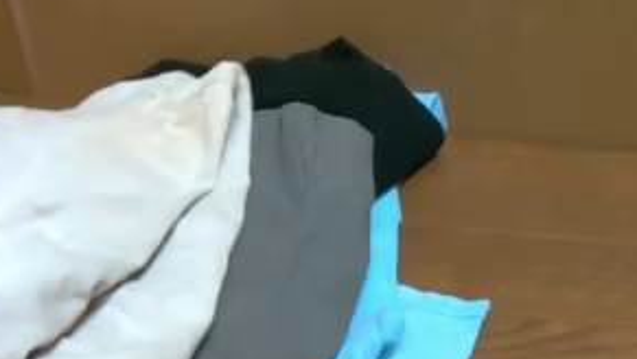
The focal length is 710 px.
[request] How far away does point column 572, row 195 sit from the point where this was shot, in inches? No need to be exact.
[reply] 20 inches.
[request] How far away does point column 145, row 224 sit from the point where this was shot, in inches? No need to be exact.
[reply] 15 inches.
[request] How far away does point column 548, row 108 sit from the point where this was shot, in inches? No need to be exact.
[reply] 23 inches.
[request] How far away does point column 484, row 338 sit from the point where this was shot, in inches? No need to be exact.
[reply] 15 inches.
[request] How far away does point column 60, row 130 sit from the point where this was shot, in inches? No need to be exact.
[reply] 19 inches.
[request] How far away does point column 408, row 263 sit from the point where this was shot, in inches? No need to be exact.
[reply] 17 inches.
